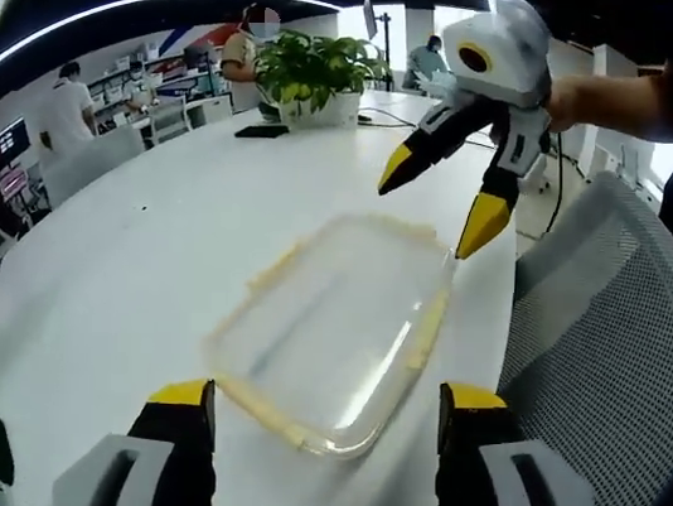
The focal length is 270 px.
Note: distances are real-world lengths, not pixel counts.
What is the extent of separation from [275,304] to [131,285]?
0.195 metres

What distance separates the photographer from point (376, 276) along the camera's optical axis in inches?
10.52

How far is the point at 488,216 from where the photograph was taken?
0.143 meters

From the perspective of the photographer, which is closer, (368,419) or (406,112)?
(368,419)

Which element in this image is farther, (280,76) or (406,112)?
(406,112)

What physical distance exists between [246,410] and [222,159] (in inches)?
22.22

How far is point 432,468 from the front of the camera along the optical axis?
0.415 ft

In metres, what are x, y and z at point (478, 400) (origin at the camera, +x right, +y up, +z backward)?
(0.056, -0.056, -0.081)

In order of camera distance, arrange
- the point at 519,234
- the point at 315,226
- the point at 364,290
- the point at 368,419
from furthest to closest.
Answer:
the point at 519,234
the point at 315,226
the point at 364,290
the point at 368,419

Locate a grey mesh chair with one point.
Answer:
(610, 328)

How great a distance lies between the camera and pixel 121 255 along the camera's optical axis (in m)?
0.302

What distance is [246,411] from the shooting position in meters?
0.162

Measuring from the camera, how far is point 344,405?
0.553 feet

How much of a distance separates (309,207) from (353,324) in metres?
0.202

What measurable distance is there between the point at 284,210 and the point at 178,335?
0.731ft

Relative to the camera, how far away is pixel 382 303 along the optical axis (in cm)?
24.2

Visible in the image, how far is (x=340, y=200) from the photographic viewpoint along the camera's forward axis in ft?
1.275

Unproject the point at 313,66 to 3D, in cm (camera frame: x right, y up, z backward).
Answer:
(-5.9, 51.2, -60.1)

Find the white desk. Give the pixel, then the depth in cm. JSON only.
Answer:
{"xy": [119, 278], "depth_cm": 26.6}
